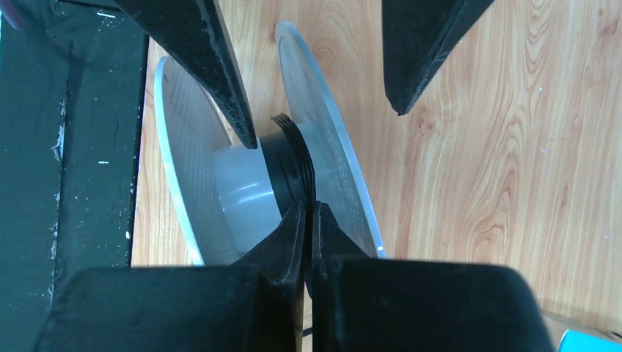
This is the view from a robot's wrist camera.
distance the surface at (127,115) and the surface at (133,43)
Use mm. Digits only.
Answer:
66
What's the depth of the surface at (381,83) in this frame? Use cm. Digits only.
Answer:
31.2
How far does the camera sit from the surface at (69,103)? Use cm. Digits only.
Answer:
28.0
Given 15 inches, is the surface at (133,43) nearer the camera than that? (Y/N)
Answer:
Y.
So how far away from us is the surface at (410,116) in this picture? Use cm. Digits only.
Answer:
31.7
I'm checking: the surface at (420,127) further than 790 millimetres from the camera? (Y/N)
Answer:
N.
